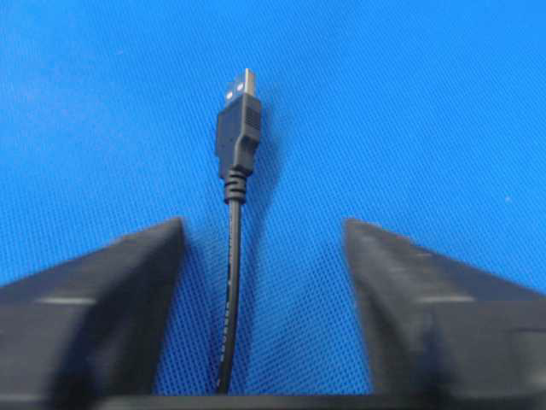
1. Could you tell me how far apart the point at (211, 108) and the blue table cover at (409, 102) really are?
My estimate is 6.3 centimetres.
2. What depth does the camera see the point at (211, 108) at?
Somewhere near 17.3 centimetres.
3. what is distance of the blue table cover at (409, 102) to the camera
Approximately 17.5 centimetres.
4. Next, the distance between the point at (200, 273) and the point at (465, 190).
That's roughly 8.1 centimetres.
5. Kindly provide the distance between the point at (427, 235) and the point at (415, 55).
Approximately 6.2 centimetres.
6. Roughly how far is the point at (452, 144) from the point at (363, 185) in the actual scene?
3.2 centimetres or so.
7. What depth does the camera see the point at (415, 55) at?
18.4 centimetres or so.
